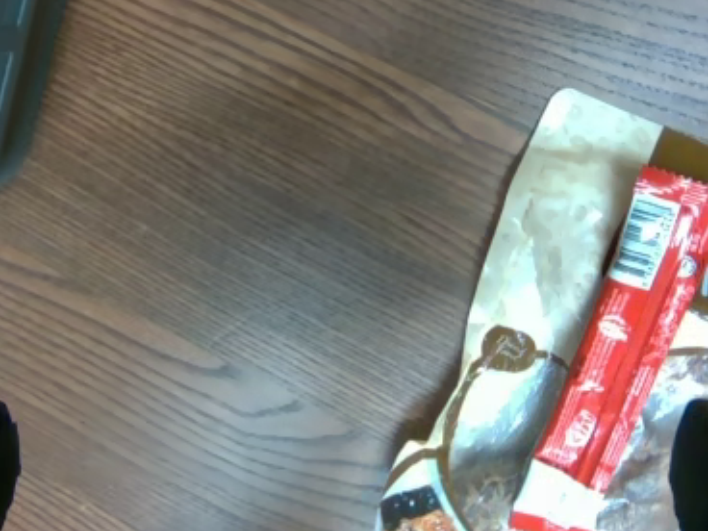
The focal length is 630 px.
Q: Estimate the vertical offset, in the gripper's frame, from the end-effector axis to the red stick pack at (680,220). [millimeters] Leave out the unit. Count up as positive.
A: -25
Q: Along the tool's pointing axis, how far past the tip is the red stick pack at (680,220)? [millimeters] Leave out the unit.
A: 123
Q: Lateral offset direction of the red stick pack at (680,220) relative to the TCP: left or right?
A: right
